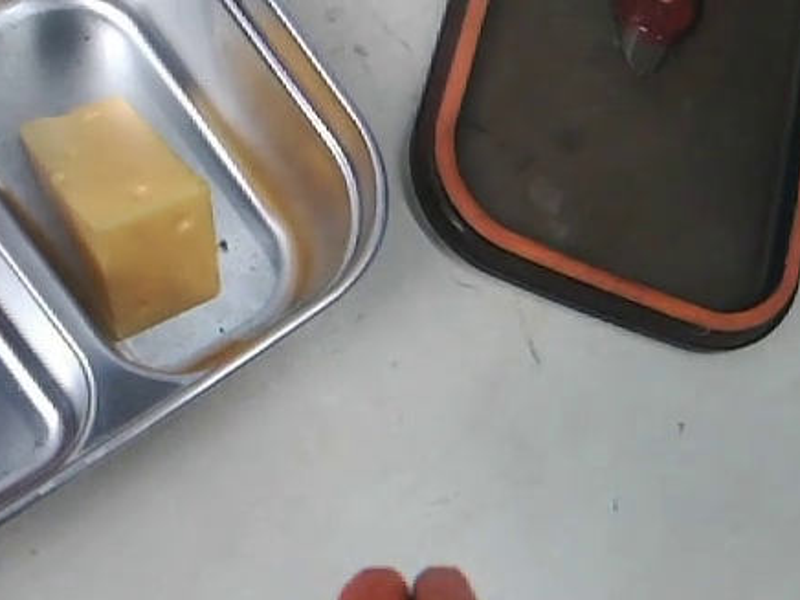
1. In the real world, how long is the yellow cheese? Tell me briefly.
Estimated 6.8cm.
